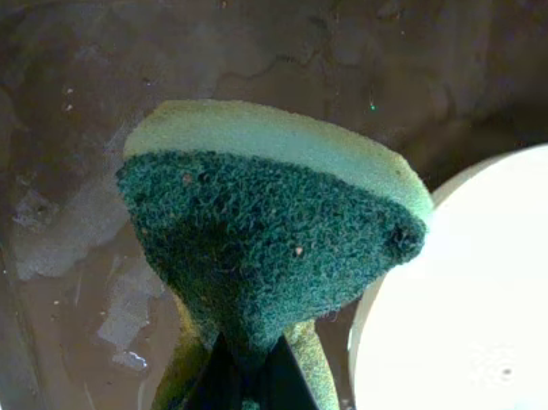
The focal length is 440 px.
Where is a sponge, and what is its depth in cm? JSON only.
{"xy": [279, 206], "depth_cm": 7.5}
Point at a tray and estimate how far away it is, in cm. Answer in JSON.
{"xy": [468, 56], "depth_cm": 19.3}
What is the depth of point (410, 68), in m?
0.185
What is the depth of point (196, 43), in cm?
15.4
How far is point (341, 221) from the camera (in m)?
0.077
